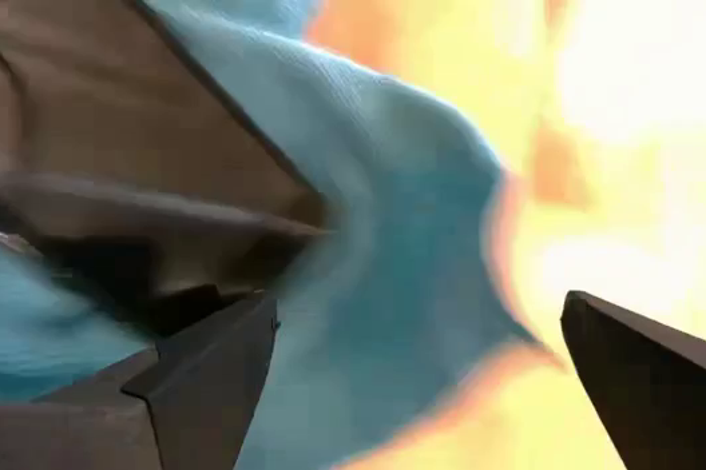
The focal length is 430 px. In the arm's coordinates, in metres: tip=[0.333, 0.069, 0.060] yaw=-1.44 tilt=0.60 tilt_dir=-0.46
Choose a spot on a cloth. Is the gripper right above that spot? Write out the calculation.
Cloth: at (393, 227)
Where the gripper would land: (359, 304)
Error right in the picture ≈ 0.013 m
Error up in the picture ≈ 0.032 m
Picture right, in the arm's axes = (cos(yaw), sin(yaw)) = (cos(-1.44), sin(-1.44)) = (0.130, -0.991)
Picture up, in the arm's axes = (-sin(yaw), cos(yaw)) = (0.991, 0.130)
Move = error right · picture right + error up · picture up = 0.013 · (0.130, -0.991) + 0.032 · (0.991, 0.130) = (0.033, -0.009) m
Goal = tip + move = (0.333, 0.069) + (0.033, -0.009) = (0.366, 0.060) m
Distance to move = √(0.033² + (-0.009)²) = 0.034 m
Lined up (within 0.02 m)? 0.034 ≥ 0.02, so no
